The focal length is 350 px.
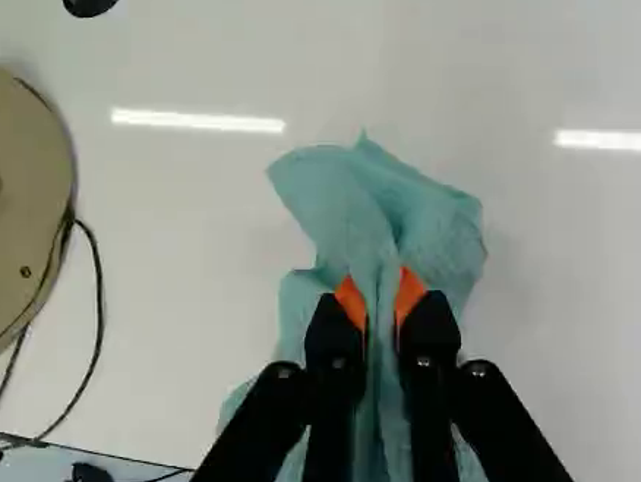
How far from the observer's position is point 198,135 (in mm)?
380

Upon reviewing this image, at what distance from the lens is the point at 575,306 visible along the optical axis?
0.264 meters

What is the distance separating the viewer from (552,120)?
11.10 inches

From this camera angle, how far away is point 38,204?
0.406 metres

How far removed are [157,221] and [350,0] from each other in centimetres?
30.1

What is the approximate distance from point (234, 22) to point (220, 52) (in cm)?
3.6

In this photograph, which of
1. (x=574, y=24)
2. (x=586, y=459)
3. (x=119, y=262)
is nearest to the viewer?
(x=586, y=459)

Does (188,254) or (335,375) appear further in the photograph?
(188,254)

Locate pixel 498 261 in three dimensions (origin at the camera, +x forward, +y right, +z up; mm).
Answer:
(285, 154, -19)

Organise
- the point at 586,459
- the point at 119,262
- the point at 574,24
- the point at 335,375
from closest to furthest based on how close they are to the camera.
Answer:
the point at 335,375 → the point at 586,459 → the point at 574,24 → the point at 119,262

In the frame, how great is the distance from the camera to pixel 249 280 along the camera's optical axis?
34.8 centimetres

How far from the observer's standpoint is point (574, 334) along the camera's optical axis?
26.2 centimetres

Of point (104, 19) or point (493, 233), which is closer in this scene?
point (493, 233)

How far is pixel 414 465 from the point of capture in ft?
0.312

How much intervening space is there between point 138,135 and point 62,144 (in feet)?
0.274

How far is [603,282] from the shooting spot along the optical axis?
0.850 feet

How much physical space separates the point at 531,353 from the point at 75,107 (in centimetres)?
53.0

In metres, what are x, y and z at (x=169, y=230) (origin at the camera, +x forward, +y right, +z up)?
(0.378, -0.148, 0.011)

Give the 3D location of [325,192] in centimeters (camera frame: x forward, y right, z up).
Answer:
(17.3, 0.3, 2.4)

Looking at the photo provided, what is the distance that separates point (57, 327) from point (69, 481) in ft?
4.181

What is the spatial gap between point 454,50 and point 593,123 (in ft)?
0.478

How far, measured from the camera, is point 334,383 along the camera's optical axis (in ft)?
0.407

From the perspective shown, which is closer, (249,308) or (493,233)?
(493,233)
